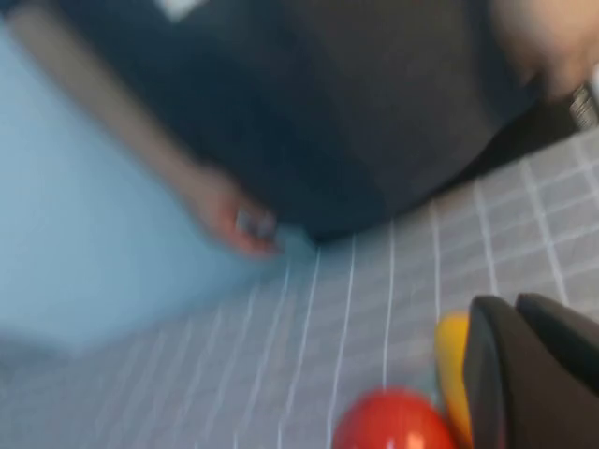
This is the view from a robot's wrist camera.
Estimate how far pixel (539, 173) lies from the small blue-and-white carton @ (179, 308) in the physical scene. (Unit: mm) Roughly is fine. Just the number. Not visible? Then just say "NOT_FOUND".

NOT_FOUND

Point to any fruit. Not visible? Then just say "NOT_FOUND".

(451, 375)

